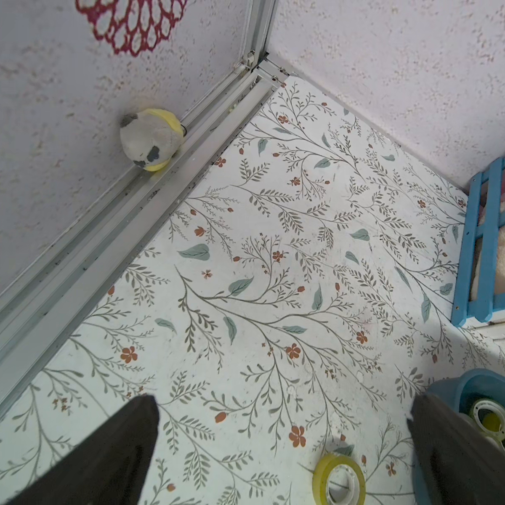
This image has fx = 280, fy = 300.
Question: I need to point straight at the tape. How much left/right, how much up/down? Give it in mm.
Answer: 45 right, 224 down

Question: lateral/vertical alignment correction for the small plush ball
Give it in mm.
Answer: 161 left, 49 up

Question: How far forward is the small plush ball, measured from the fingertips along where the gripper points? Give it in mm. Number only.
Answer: 279

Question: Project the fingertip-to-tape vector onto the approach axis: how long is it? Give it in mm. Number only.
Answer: 89

